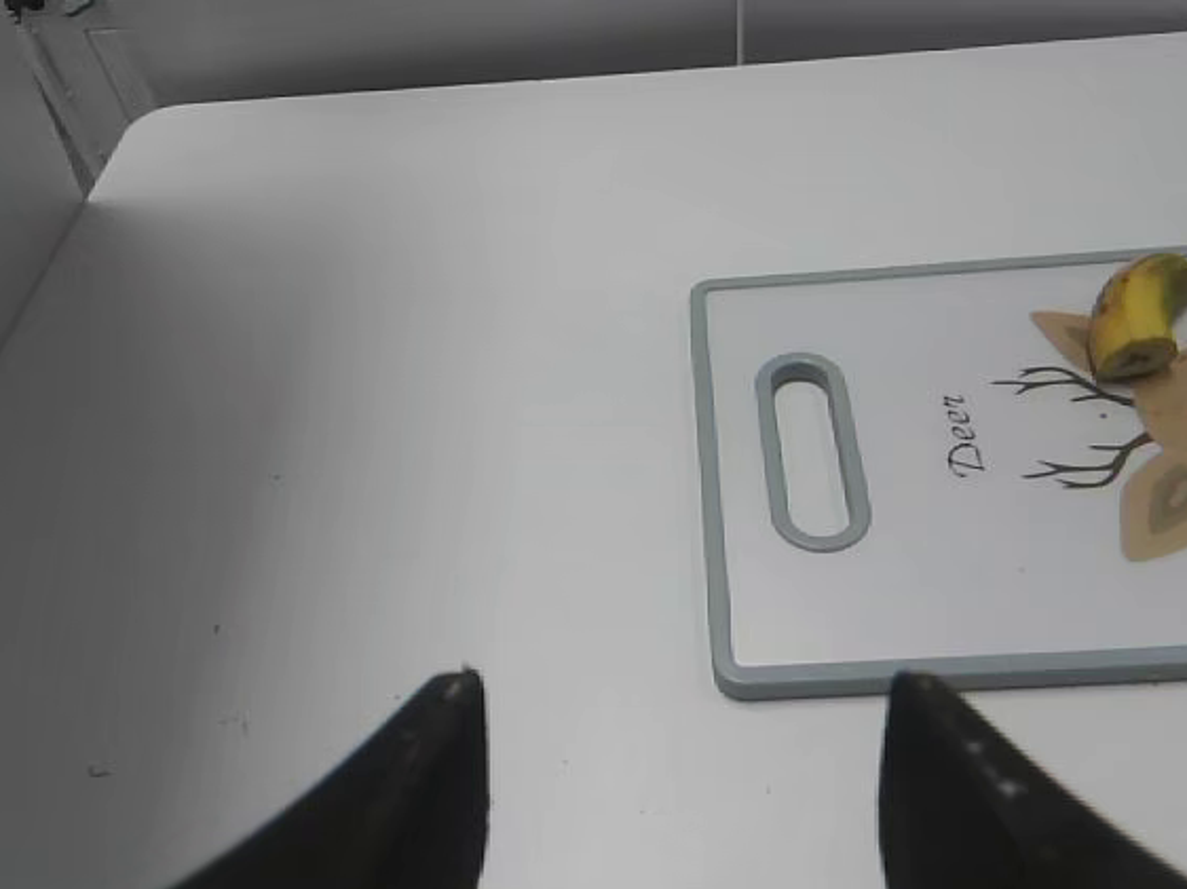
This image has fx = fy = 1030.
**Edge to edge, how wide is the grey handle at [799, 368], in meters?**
About 0.039 m.

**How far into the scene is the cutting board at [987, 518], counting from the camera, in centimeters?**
About 41.4 cm.

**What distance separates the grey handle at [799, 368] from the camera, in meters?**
About 0.476 m.

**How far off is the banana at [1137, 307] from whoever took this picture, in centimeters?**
About 44.6 cm.

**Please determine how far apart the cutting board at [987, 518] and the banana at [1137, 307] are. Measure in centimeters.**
About 12.0 cm.

